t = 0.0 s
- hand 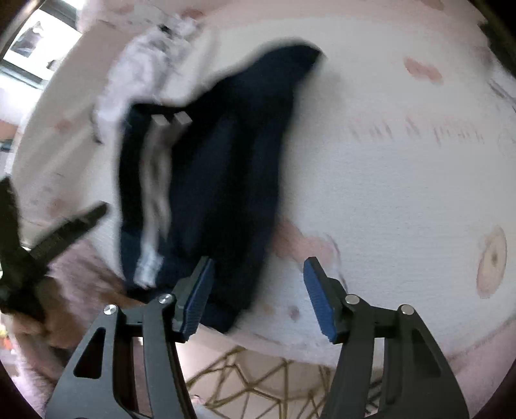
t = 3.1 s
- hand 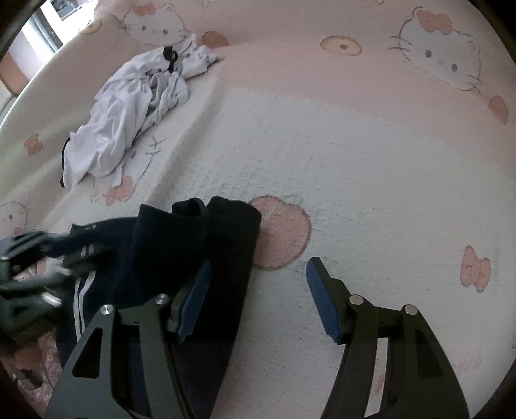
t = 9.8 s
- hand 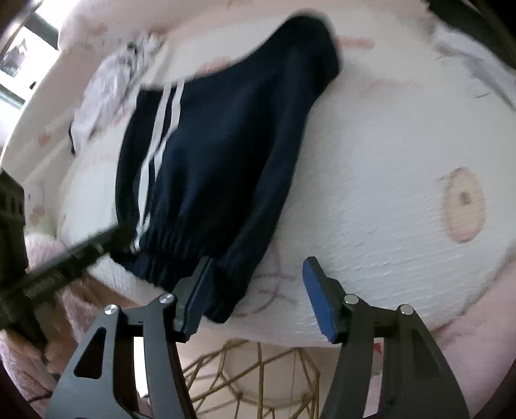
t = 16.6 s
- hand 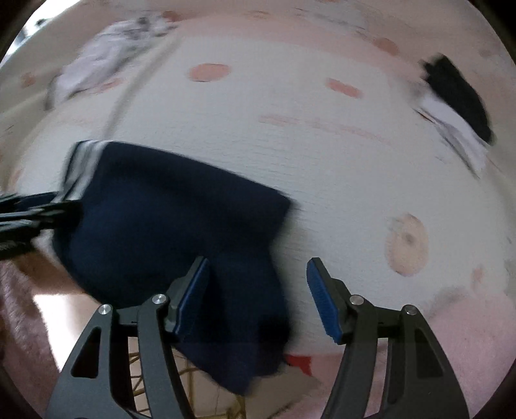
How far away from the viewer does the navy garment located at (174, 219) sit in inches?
About 4.8 inches
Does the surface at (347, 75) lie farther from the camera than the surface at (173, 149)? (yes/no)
Yes
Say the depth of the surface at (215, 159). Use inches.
About 6.0 inches
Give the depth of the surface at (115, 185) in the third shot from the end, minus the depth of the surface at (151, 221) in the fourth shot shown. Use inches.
3.6 inches
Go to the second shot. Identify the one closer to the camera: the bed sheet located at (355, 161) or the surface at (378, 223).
The surface at (378, 223)
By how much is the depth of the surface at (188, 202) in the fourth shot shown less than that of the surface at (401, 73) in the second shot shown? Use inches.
2.2 inches
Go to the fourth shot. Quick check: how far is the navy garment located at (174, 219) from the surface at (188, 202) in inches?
About 0.6 inches
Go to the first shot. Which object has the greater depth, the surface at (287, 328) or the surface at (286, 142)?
The surface at (286, 142)
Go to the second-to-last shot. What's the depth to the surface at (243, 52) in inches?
About 7.8 inches
